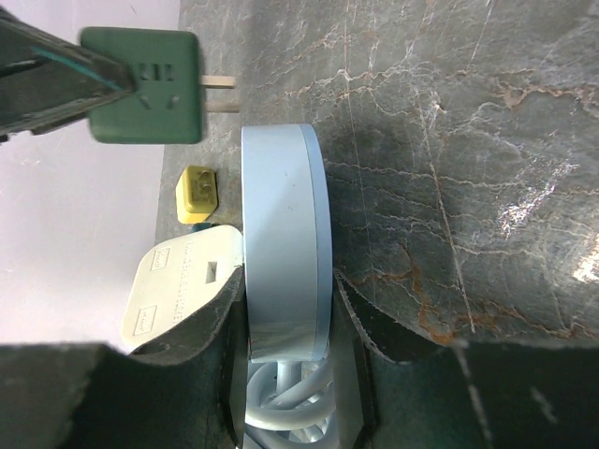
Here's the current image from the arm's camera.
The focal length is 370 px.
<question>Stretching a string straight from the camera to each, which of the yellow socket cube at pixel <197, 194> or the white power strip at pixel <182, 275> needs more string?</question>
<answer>the yellow socket cube</answer>
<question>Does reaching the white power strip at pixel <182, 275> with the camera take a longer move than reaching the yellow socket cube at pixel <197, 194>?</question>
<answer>no</answer>
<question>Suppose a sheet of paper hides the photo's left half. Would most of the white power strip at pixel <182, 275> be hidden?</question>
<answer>yes</answer>
